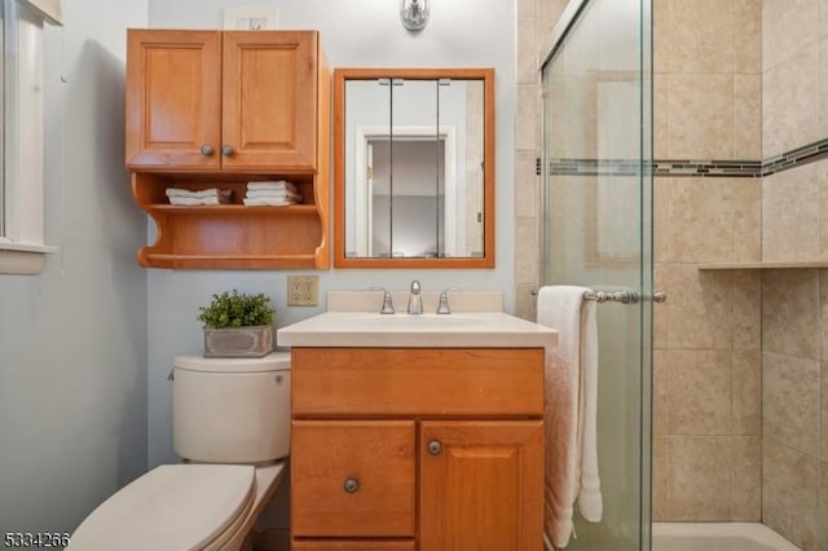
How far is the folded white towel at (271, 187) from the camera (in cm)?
153.7
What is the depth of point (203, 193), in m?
1.55
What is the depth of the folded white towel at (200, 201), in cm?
154.8
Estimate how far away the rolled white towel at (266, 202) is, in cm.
152.7
